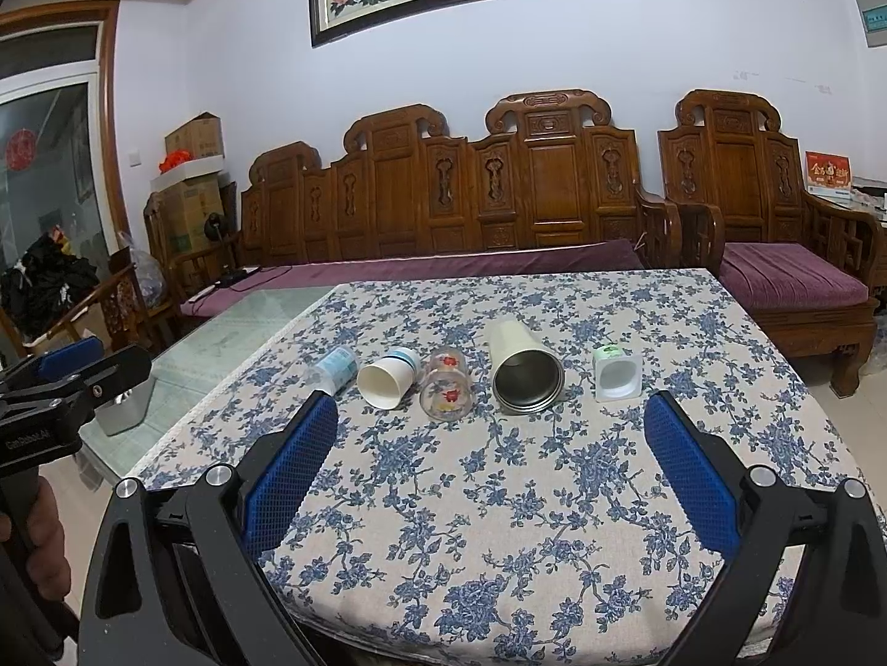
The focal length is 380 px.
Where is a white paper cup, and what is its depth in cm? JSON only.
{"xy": [385, 382], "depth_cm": 49.2}
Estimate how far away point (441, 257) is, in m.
1.554
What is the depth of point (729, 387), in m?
0.436
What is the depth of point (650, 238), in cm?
117.1
